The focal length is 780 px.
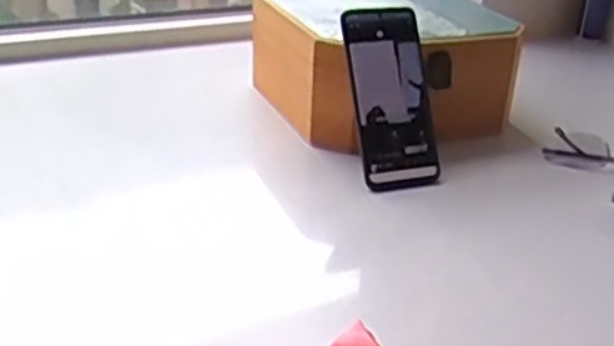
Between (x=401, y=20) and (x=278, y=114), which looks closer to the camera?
(x=401, y=20)

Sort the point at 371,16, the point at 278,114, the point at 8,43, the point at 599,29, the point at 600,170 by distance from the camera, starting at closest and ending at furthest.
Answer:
the point at 371,16, the point at 600,170, the point at 278,114, the point at 8,43, the point at 599,29

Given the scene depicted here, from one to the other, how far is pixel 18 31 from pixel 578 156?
0.683 m

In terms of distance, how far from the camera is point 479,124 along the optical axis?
0.855 m

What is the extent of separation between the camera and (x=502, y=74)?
2.658 ft

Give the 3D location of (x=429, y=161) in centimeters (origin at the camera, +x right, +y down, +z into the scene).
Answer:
(11.6, -1.1, 73.2)

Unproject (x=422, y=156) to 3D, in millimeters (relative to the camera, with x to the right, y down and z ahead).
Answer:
(109, -15, 732)

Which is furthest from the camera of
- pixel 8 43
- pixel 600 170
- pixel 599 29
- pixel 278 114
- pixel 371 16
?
pixel 599 29

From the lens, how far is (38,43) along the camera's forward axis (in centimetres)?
99.8

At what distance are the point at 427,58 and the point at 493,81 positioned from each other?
11.0cm

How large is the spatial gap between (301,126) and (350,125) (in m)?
0.087

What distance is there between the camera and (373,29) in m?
0.715

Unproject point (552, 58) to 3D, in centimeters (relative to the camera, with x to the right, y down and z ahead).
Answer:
(33.5, -15.7, 105.4)

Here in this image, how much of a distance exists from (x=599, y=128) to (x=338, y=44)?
0.481 metres

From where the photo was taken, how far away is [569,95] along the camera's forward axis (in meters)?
1.038

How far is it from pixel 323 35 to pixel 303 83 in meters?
0.056

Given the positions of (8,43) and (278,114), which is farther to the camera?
(8,43)

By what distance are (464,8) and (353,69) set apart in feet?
0.976

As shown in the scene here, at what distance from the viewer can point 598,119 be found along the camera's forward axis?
1.021 m

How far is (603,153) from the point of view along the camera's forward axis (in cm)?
78.5

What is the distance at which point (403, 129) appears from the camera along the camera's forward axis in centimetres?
72.0

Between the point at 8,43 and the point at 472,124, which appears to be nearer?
the point at 472,124

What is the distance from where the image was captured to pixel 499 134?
85.8cm
